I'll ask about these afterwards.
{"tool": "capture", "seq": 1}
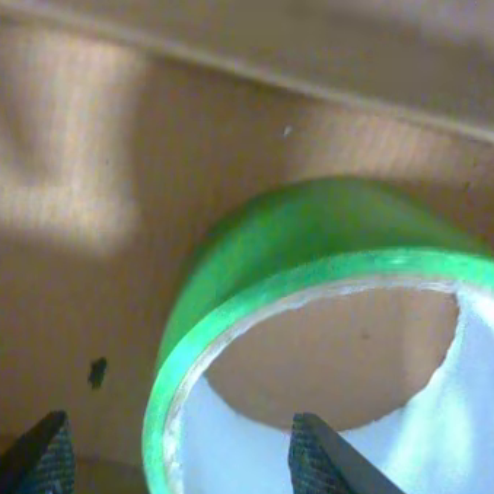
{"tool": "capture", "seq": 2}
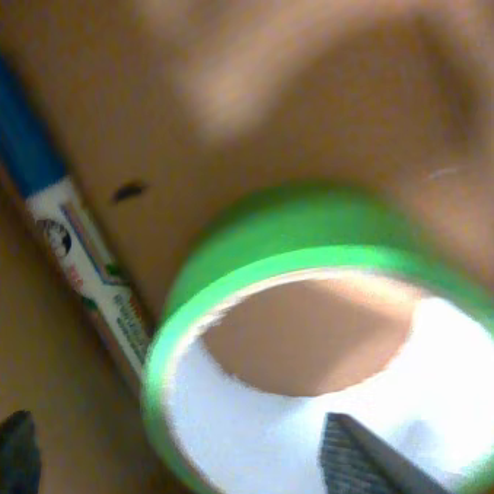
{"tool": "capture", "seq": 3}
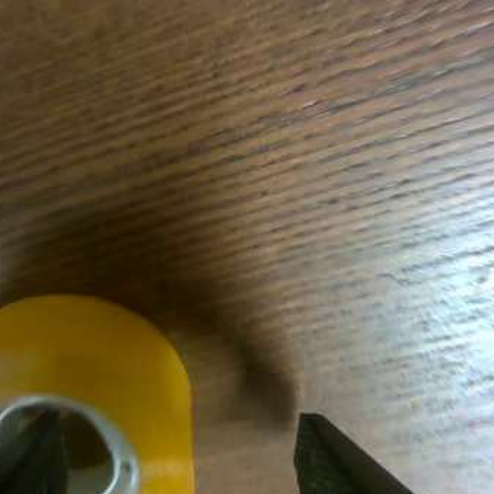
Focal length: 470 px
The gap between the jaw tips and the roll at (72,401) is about 2.7cm.
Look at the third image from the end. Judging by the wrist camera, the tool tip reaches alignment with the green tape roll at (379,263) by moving up.
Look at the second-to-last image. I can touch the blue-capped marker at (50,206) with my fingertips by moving 4.1cm left, 2.7cm up and 6.4cm forward.
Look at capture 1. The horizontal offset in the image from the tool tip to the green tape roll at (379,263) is 3.2cm right.
